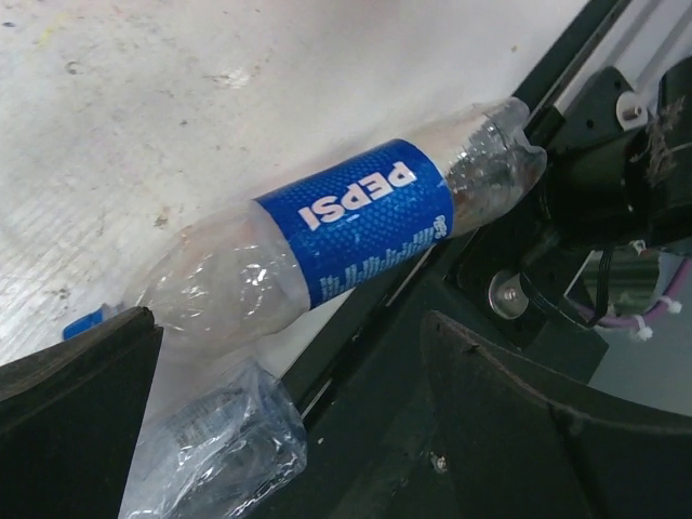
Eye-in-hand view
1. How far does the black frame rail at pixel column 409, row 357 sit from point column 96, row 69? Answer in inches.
Approximately 8.6 in.
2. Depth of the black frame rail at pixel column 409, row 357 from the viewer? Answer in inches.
The camera is 10.6 in from the black frame rail at pixel column 409, row 357.
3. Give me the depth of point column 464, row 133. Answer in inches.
Close to 9.0 in.
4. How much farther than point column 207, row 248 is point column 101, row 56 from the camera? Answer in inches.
Approximately 1.2 in.
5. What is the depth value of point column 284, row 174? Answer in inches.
Its depth is about 9.7 in.
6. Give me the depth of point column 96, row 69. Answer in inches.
Maybe 8.3 in.
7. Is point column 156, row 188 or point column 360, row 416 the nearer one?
The nearer one is point column 156, row 188.
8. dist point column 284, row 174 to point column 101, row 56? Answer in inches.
Estimated: 4.1 in.
